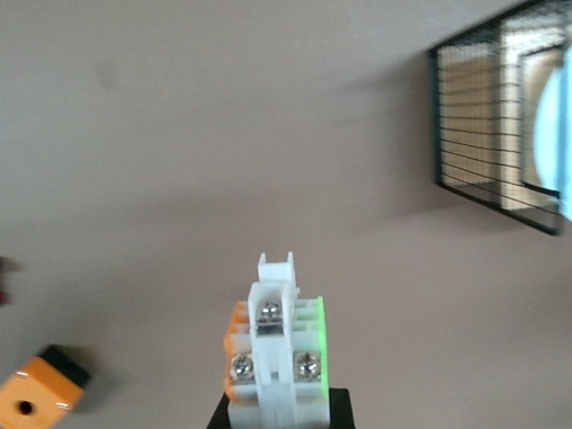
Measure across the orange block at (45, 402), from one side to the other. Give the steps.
True size ≈ 7.6 cm
Opposite edges: (16, 372), (61, 419)
Size in the image = √((61 − 16)² + (419 − 372)²) = 65 px
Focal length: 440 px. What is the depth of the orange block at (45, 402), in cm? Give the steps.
Depth = focal length × true size ÷ size in the image = 440 × 7.6 ÷ 65 = 51.4 cm
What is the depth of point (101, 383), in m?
0.583
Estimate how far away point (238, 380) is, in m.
0.131
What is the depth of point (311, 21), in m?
0.472
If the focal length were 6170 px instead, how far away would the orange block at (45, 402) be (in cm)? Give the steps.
Depth = focal length × true size ÷ size in the image = 6170 × 7.6 ÷ 65 = 721.4 cm
